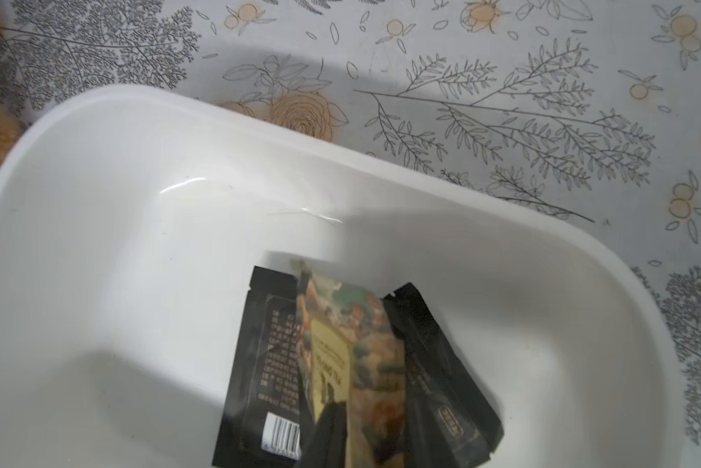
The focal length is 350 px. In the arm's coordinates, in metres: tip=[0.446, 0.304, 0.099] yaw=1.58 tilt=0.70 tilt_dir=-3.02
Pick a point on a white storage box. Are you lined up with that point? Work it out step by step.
White storage box: at (63, 390)
Where the gripper would land if lowered straight down: (377, 420)
Gap right in the picture ~ -0.153 m
Gap up in the picture ~ -0.009 m (measured parallel to the ground, though from here the point appears above the landing spot)
Picture right, in the arm's axes = (cos(yaw), sin(yaw)) = (cos(1.58), sin(1.58)) = (-0.009, 1.000)
Picture up, in the arm's axes = (-sin(yaw), cos(yaw)) = (-1.000, -0.009)
Move = gap right * picture right + gap up * picture up = -0.153 * (-0.009, 1.000) + (-0.009) * (-1.000, -0.009) = (0.010, -0.153) m
Target = tip + move = (0.446, 0.304) + (0.010, -0.153) = (0.456, 0.151) m
Distance to move = sqrt(0.010**2 + (-0.153)**2) = 0.153 m
Lined up (within 0.02 m)? 0.153 >= 0.02, so no
